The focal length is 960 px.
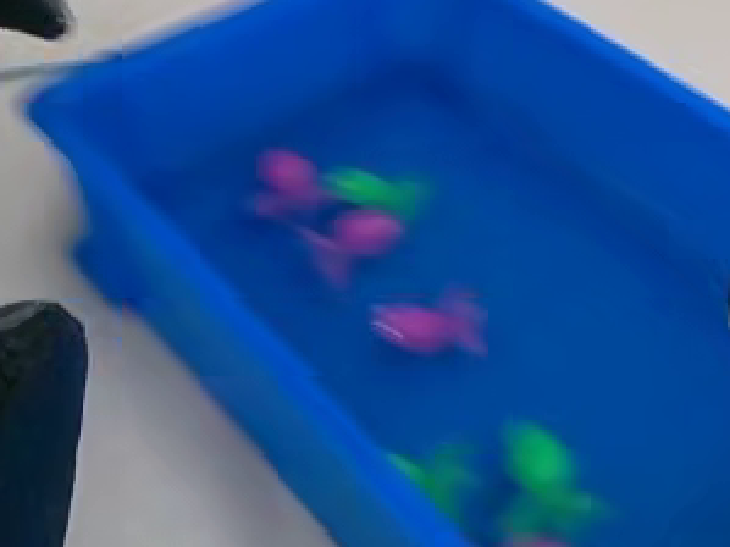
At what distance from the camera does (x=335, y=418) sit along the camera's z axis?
0.842 feet

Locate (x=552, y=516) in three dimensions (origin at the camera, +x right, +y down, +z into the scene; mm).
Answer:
(57, 74, 292)

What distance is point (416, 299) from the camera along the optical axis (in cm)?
34.8

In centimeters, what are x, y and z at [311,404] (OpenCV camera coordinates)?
(-1.5, 3.5, 25.9)

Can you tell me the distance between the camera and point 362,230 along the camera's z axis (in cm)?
36.8

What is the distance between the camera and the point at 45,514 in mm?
83

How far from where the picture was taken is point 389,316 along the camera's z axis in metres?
0.34

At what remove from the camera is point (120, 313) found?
1.165 feet

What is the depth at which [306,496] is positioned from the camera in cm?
30.3

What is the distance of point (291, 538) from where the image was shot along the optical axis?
30.4 cm

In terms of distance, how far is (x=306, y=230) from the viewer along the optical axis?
37.0 centimetres
